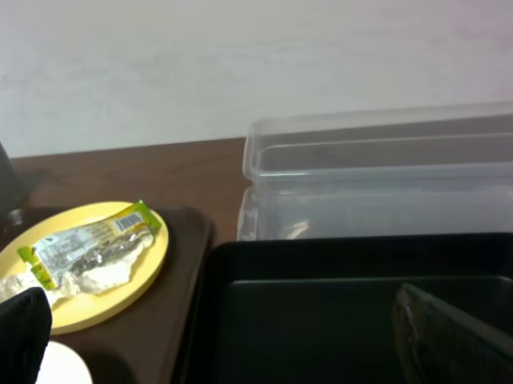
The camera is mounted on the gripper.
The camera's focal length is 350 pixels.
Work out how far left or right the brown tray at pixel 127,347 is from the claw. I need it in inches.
left by 2.7
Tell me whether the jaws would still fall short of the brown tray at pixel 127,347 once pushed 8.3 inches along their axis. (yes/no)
no
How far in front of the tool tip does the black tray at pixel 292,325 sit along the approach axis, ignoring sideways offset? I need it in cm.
13.3
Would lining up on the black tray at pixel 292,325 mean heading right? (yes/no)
yes
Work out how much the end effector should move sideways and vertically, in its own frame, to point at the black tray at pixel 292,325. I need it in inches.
right by 2.4; down by 5.5
